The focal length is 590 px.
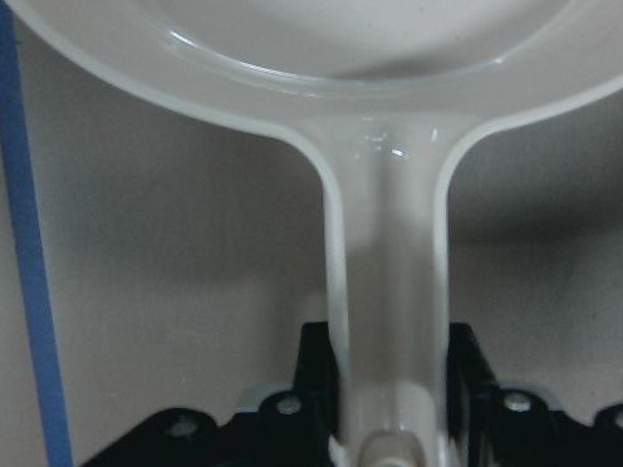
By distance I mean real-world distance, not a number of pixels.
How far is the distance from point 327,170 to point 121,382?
0.14m

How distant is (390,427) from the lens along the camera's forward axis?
15.0 centimetres

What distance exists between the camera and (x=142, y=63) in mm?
166

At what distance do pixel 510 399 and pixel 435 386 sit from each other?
0.127ft

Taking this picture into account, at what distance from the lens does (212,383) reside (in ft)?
0.78

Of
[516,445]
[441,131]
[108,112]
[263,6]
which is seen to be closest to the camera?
[516,445]

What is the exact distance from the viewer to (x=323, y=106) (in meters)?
0.17

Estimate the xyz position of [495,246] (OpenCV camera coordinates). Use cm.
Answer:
(7.3, 0.5, 22.9)

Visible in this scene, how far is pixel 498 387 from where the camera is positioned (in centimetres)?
11.7

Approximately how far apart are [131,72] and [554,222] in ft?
0.54

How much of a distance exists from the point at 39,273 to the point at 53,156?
4.5 centimetres

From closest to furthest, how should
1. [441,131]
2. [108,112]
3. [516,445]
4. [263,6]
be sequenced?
[516,445], [441,131], [263,6], [108,112]

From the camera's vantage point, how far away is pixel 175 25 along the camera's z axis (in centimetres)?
19.6

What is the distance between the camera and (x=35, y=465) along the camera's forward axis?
0.24 meters

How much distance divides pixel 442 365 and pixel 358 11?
120 millimetres

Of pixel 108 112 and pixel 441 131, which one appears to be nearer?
pixel 441 131

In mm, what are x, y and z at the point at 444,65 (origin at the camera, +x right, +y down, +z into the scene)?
(46, -58, 199)

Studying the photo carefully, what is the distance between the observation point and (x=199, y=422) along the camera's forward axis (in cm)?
10.7

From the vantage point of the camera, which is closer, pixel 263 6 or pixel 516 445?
pixel 516 445

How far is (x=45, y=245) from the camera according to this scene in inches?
8.95

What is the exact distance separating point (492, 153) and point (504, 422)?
0.14 metres

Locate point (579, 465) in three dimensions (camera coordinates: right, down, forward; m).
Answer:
(0.040, 0.035, 0.087)

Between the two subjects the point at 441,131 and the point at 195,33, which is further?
the point at 195,33
